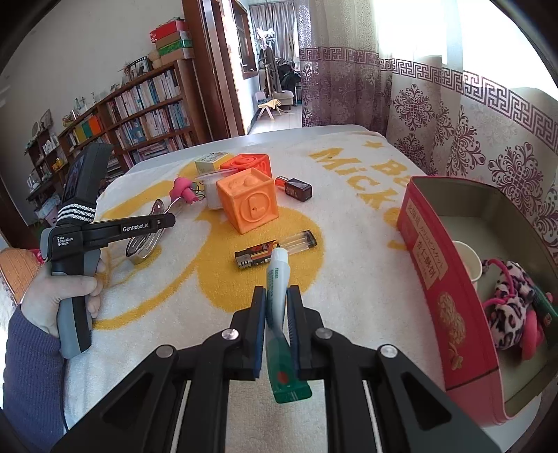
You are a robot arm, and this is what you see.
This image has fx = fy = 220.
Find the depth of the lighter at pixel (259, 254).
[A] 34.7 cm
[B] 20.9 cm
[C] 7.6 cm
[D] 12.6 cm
B
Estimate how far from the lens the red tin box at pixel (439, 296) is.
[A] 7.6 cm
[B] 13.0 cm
B
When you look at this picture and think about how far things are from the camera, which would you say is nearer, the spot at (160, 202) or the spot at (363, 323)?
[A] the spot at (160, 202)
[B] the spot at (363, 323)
B
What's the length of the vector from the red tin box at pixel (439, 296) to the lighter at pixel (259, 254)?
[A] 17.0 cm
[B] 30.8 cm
A
